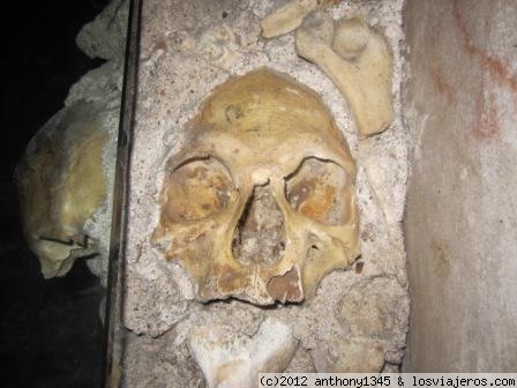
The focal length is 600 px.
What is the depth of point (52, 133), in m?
0.390
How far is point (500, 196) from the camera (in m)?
0.254
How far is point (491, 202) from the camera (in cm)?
26.0
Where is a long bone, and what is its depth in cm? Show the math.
Location: (352, 66)
Edges: (315, 13), (390, 122)
Size in pixels = √((390 − 315)² + (122 − 13)²) = 132 px
Actual size ≈ 8.0 cm
Depth = focal length × actual size / size in pixels = 600 × 8.0 / 132 = 36.4 cm
